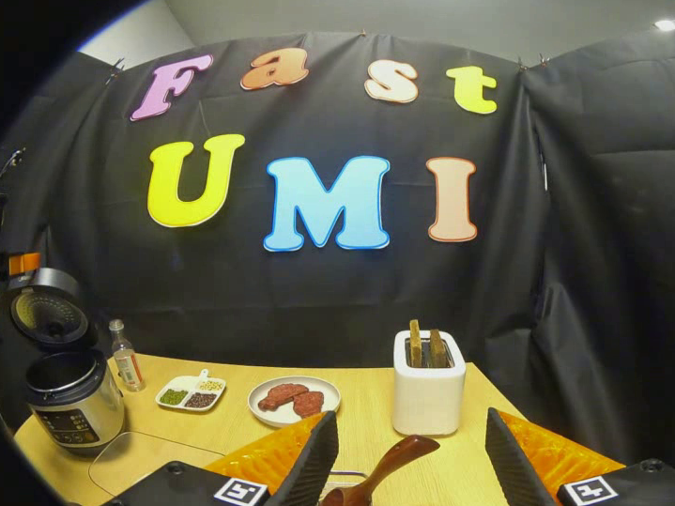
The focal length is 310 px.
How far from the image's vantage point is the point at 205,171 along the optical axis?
0.831 meters

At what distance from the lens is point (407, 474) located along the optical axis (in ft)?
1.054

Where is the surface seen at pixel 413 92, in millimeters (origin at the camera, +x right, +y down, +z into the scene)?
(214, -635, 876)

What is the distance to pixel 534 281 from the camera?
2.618ft

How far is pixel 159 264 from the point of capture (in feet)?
2.661

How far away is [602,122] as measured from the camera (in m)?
0.547

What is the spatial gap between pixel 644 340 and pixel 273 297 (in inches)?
40.28

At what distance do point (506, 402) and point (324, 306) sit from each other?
56.9 cm

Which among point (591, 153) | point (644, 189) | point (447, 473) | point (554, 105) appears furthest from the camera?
point (554, 105)

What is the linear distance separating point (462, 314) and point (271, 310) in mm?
597

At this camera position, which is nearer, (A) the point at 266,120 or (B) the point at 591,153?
(B) the point at 591,153

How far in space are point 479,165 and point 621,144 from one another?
1.550 feet

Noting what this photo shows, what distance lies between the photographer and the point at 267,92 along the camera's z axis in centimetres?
83.0

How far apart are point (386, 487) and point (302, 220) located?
0.755 metres

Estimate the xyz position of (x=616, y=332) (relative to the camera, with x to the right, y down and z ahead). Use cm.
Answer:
(70.7, 21.6, 50.0)

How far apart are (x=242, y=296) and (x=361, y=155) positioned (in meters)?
0.581

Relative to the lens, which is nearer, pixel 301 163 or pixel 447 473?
pixel 447 473

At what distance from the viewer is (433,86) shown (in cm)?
87.3

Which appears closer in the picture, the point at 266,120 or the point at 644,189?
the point at 644,189

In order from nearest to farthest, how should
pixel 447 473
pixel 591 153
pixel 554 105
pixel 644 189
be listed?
pixel 447 473, pixel 644 189, pixel 591 153, pixel 554 105

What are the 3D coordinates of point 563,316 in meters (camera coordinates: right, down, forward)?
(0.657, 0.201, 0.683)

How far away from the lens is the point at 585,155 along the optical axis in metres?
0.626

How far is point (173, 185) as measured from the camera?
807 millimetres
